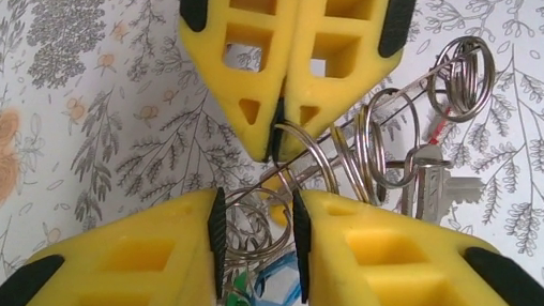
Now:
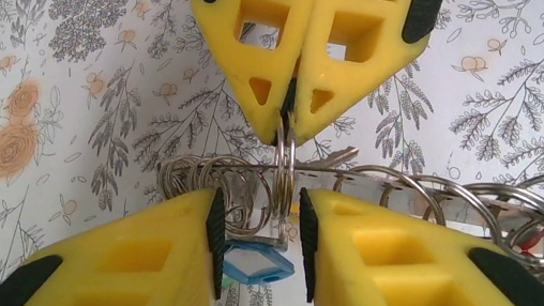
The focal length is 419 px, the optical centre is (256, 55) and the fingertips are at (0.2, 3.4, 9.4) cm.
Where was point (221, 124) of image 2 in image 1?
[202, 144]
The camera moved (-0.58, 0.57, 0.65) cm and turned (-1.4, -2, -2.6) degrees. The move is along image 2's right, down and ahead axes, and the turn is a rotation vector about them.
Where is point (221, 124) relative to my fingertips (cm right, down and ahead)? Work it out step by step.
In image 1: (202, 144)
Lens distortion: small
Without the rotation = (202, 144) rotated by (1.4, 2, 2.6) degrees = (213, 131)
Disparity in x = 213 - 221 = -8 px, too small to triangulate
Estimated depth ~ 27.6 cm
Right of the camera = (x - centre x) * depth / focal length = (221 - 256) * 27.6 / 419 = -2.3 cm
Down from the camera = (y - centre y) * depth / focal length = (124 - 55) * 27.6 / 419 = 4.5 cm
From the fingertips = (right, down, depth) - fingertips = (-2.3, 4.5, 27.6) - (0.2, 3.4, 9.4) = (-2.5, 1.1, 18.2) cm
Between the fingers? no
